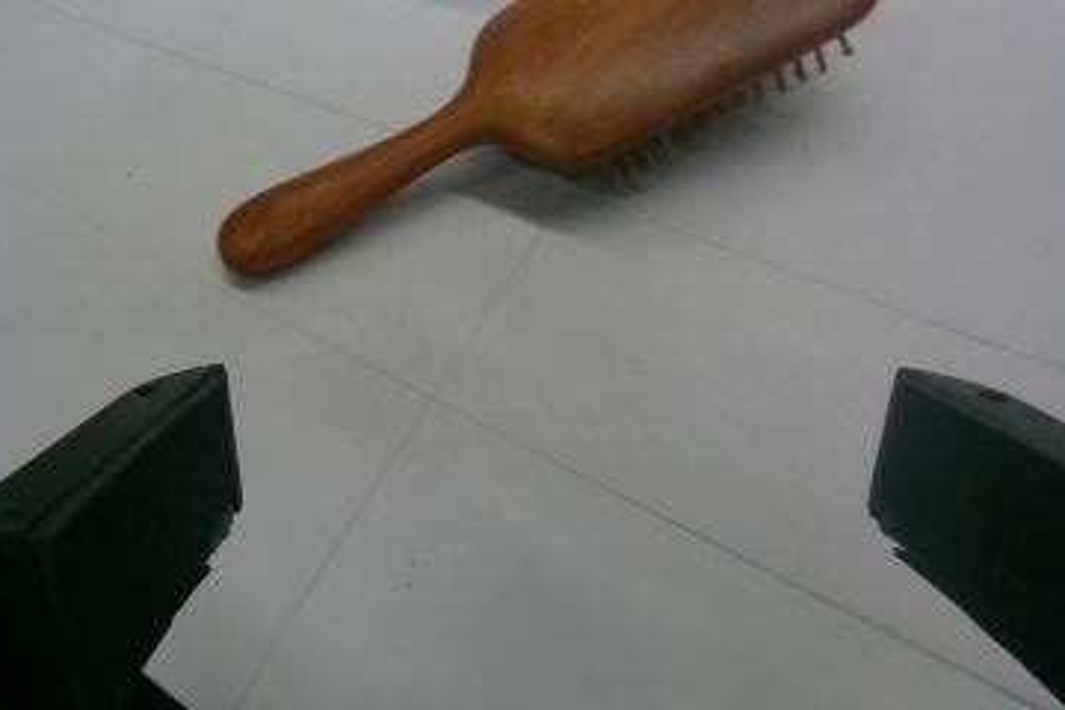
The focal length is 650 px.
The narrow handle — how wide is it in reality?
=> I'd estimate 0.8 inches.
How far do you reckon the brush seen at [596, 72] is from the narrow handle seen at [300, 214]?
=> 4.3 inches or so.
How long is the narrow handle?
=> I'd guess 3.9 inches.
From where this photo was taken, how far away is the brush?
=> Depth: 8.1 inches.
